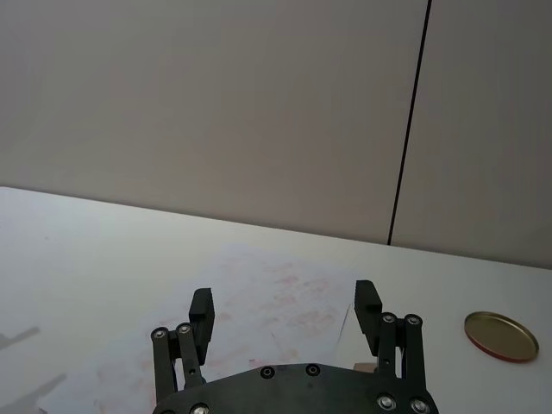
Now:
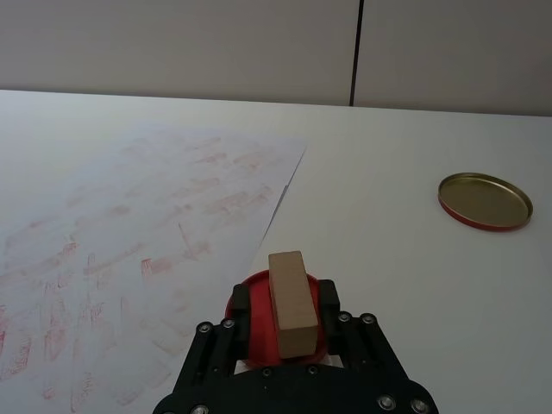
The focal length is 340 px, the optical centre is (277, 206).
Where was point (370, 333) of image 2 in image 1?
on the gripper
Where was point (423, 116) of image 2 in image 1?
[445, 260]
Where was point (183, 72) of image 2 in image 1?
[257, 206]
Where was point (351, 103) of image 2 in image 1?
[387, 243]
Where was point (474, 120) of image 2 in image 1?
[486, 266]
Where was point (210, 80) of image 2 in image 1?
[277, 214]
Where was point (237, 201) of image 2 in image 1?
[312, 318]
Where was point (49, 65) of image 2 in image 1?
[152, 189]
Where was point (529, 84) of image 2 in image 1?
[525, 243]
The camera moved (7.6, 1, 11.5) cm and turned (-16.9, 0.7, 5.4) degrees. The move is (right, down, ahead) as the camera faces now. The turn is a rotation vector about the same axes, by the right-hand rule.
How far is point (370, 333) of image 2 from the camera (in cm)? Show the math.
Same point in image 1: it moves with the camera, so can't triangulate
Depth ≈ 13.9 cm
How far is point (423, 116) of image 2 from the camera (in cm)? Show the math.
Same point in image 1: (445, 260)
Lens distortion: small
Corrected for the turn = (445, 260) rotated by (16.9, -0.7, -5.4) degrees = (440, 143)
Shift in y = 143 - 116 = 27 px
Pixels from centre = 143 - 206 = -63 px
Depth = (focal length * move down - pixels from centre * move ahead) / shift = (340 * 1 - (-63) * 11.5) / 27 = (340 - (-724.5)) / 27 = 1064.5 / 27 = 39.4 cm
